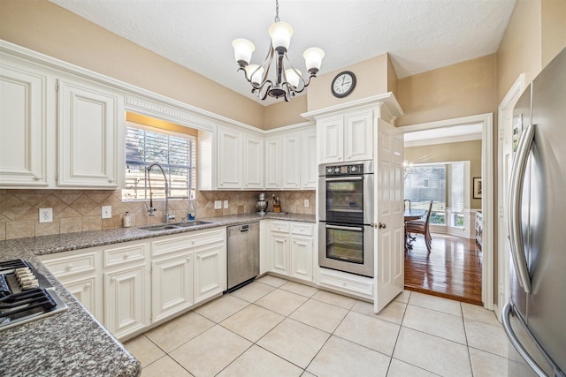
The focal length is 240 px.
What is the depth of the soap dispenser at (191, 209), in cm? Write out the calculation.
Opposite edges: (191, 198), (191, 220)
Actual size: about 29.6 cm
Size in the image = 220 - 198 = 22 px
Distance from the camera = focal length * actual size / size in the image = 240 * 29.6 / 22 = 322.9 cm
